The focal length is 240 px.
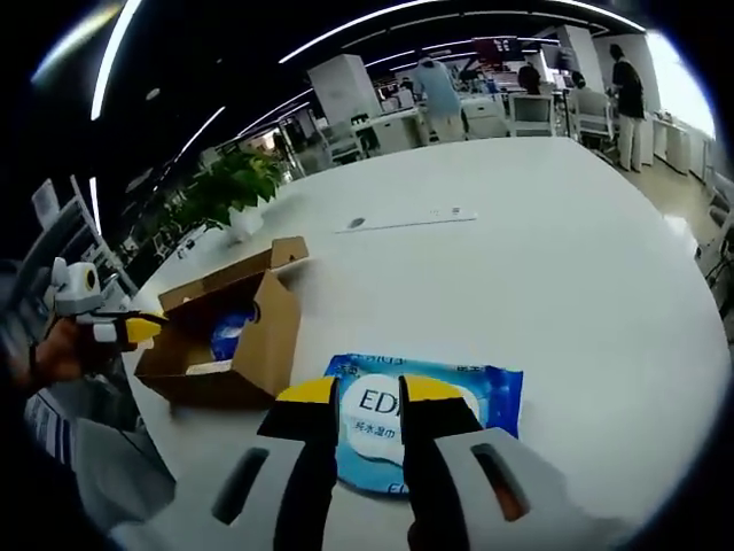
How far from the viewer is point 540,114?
1.306 meters

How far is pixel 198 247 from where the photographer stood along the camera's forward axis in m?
1.020

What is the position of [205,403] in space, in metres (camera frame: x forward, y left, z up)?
(0.258, 0.239, -0.194)

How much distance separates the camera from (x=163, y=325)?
33.3 centimetres

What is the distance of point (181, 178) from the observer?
4.444 m

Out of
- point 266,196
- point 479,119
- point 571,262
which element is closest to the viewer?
point 571,262

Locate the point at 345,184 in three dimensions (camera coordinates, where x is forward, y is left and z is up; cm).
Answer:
(78.0, 7.5, 29.5)

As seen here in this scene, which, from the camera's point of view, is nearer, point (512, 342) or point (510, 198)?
point (512, 342)

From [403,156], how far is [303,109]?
17.958 ft

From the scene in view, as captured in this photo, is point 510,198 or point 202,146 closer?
point 510,198

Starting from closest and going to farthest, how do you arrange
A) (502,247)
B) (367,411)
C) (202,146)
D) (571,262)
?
(367,411), (571,262), (502,247), (202,146)

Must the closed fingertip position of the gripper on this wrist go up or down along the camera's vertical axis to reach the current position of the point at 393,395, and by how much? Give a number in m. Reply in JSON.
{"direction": "down", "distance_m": 0.044}

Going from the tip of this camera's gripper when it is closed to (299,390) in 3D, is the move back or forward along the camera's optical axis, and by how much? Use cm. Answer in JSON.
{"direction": "back", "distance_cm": 3.7}

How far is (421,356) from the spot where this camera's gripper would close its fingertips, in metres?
0.120

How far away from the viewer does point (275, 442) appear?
5.8 cm

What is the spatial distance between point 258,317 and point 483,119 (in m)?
2.843

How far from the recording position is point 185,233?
430.0 centimetres

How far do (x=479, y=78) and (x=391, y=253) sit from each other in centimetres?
534.0

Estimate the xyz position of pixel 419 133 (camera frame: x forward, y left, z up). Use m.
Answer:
(2.842, -0.691, 1.862)

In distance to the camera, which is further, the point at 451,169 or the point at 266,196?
the point at 266,196

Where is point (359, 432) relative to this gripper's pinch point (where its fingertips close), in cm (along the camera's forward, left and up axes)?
(2.9, 1.8, -6.8)

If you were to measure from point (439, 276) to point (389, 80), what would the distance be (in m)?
6.275

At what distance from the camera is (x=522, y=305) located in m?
0.229

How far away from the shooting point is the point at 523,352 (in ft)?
0.626

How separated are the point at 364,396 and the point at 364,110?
17.982 feet

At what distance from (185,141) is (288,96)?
9.053ft

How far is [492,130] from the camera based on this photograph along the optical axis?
2.080 metres
